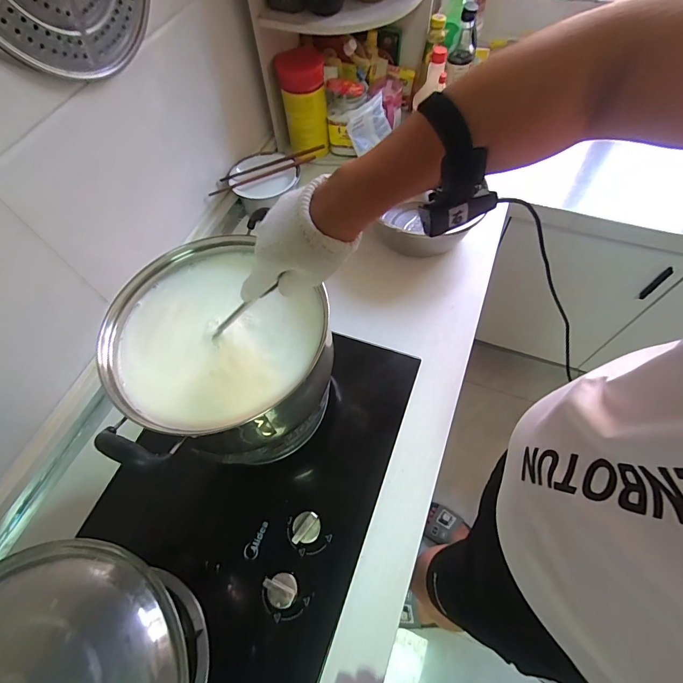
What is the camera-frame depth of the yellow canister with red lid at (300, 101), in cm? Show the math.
Opposite edges: (309, 45), (316, 157)
Physical span across the line of sight ~ 25.8 cm
Span in the image = sqrt((316 - 309)**2 + (157 - 45)**2) = 112 px
Focal length ~ 380 px
Depth = focal length * physical span / span in the image = 380 * 25.8 / 112 = 87.5 cm
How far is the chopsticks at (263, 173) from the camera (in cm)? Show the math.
Opposite edges: (210, 192), (316, 157)
Physical span across the line of sight ~ 24.5 cm
Span in the image = sqrt((316 - 210)**2 + (192 - 157)**2) = 112 px
Depth = focal length * physical span / span in the image = 380 * 24.5 / 112 = 83.1 cm
